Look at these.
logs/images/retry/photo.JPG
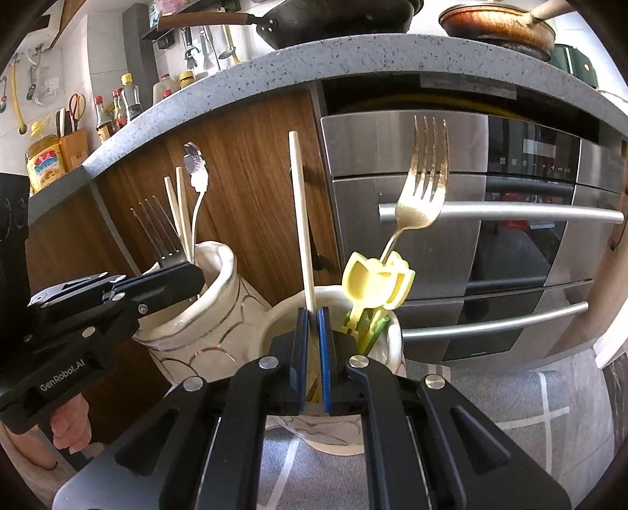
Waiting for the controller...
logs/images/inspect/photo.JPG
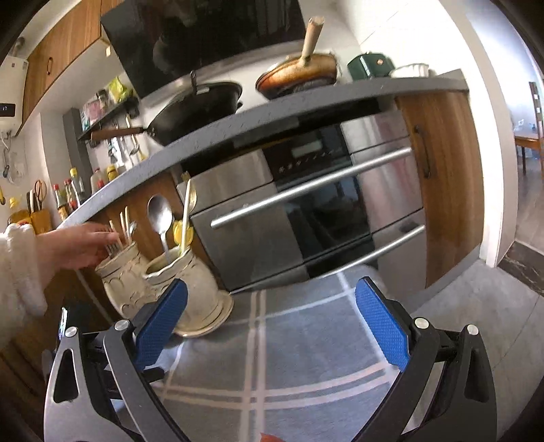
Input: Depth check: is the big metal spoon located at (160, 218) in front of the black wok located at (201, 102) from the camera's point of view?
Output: Yes
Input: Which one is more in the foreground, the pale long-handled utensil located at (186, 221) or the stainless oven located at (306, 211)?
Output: The nearer one is the pale long-handled utensil.
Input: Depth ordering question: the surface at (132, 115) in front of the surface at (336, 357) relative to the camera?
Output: No
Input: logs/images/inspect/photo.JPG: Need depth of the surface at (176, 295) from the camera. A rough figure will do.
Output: Maybe 0.10 meters.
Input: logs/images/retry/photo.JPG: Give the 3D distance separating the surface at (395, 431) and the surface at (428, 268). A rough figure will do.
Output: 0.32 meters or so.
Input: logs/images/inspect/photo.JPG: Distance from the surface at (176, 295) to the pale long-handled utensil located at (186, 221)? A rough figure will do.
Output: The distance is about 0.17 meters.
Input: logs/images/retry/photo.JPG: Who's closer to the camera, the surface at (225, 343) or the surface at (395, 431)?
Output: I'd say the surface at (395, 431).
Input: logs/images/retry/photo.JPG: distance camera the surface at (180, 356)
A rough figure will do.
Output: Roughly 0.11 meters from the viewpoint.
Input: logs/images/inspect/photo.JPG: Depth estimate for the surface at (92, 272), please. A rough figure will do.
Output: Estimated at 0.46 meters.
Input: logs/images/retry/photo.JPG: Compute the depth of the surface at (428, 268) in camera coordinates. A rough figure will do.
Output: Approximately 0.32 meters.
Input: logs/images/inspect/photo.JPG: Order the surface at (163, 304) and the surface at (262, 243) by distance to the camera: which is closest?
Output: That's the surface at (163, 304).
